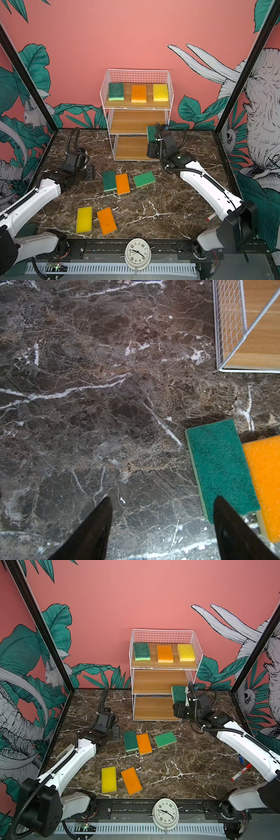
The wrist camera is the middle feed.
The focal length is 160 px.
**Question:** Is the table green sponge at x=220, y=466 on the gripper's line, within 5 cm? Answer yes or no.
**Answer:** no

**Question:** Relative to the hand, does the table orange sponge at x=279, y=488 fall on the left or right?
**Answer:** right

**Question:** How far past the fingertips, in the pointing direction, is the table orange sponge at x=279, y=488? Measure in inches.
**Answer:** 3.2

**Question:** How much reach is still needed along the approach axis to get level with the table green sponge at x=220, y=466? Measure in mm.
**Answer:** 97

